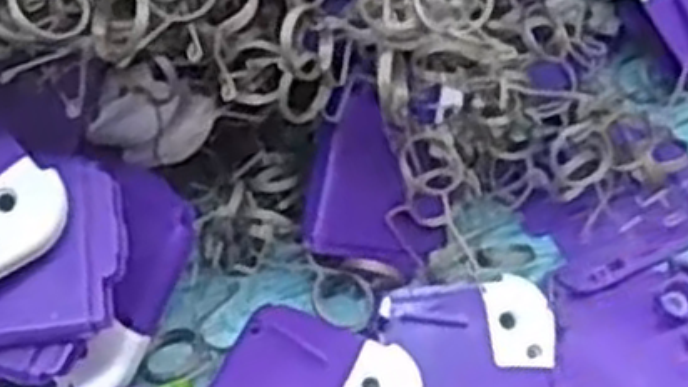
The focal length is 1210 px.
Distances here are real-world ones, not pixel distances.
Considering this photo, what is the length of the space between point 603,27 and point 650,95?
27 mm

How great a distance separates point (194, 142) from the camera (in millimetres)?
347

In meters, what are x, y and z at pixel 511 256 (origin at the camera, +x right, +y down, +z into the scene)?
(0.050, 0.019, 0.372)

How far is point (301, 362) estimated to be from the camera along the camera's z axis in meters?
0.333

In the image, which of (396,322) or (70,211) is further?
(396,322)

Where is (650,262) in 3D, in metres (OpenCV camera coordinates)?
(0.093, 0.021, 0.380)

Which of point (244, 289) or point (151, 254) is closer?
point (151, 254)

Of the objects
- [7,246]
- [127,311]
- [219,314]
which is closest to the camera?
[7,246]

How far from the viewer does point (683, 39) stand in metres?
0.391

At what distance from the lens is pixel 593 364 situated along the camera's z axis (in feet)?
1.201

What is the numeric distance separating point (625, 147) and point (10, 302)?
7.44 inches

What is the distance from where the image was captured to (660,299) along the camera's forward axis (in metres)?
0.376

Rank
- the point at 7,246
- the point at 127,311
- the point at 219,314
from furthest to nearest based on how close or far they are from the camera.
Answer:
the point at 219,314 > the point at 127,311 > the point at 7,246

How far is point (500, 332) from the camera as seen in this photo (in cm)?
35.8

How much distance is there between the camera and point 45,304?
297 millimetres

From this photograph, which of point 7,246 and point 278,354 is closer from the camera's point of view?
point 7,246

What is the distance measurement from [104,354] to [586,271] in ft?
0.491

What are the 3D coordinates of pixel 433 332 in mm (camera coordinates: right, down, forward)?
(25, 40, 352)

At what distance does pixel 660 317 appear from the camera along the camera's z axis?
37.4 centimetres

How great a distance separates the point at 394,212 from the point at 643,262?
0.082m

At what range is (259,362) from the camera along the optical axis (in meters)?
0.334

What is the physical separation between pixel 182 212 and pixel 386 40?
0.079 meters
